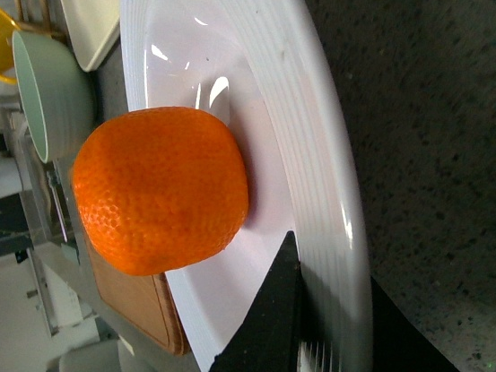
Query: Does the orange located at 160,188 fit in 3 inches of space side to side?
Result: yes
Query: I want to know how far the plate located at 255,49 is from the camera. In inches, please. Digits only.
Result: 2.9
Query: From where this photo was taken, how far away is the orange located at 160,188 in inches? Digits only.
Result: 4.9
